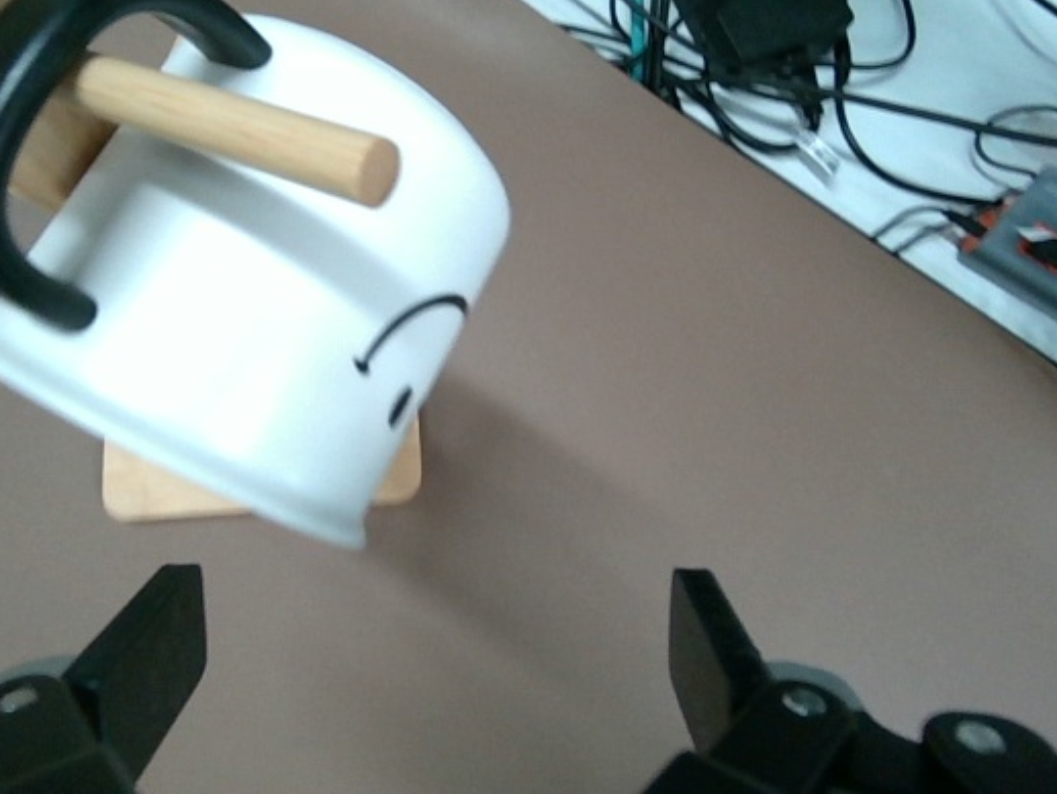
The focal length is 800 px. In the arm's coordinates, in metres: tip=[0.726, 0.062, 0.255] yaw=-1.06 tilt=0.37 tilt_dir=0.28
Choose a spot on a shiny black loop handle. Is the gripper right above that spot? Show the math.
Shiny black loop handle: pixel (1, 142)
Going straight down, the gripper lands at: (428, 564)
Gap right in the image ≈ -0.066 m
Gap up in the image ≈ 0.073 m
Image right, in the arm's axes = (cos(yaw), sin(yaw)) = (cos(-1.06), sin(-1.06)) = (0.489, -0.872)
Image up, in the arm's axes = (-sin(yaw), cos(yaw)) = (0.872, 0.489)
Move = gap right × image right + gap up × image up = -0.066 × (0.489, -0.872) + 0.073 × (0.872, 0.489) = (0.031, 0.093) m
Target = tip + move = (0.726, 0.062) + (0.031, 0.093) = (0.757, 0.155) m
Length of the move = √(0.031² + 0.093²) = 0.098 m
Lined up (within 0.02 m)? 0.098 ≥ 0.02, so no
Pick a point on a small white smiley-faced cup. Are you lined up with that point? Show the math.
Small white smiley-faced cup: pixel (266, 353)
Going straight down, the gripper lands at: (428, 564)
Gap right in the image ≈ -0.032 m
Gap up in the image ≈ 0.049 m
Image right, in the arm's axes = (cos(yaw), sin(yaw)) = (cos(-1.06), sin(-1.06)) = (0.489, -0.872)
Image up, in the arm's axes = (-sin(yaw), cos(yaw)) = (0.872, 0.489)
Move = gap right × image right + gap up × image up = -0.032 × (0.489, -0.872) + 0.049 × (0.872, 0.489) = (0.027, 0.052) m
Target = tip + move = (0.726, 0.062) + (0.027, 0.052) = (0.753, 0.114) m
Length of the move = √(0.027² + 0.052²) = 0.059 m
Lined up (within 0.02 m)? 0.059 ≥ 0.02, so no
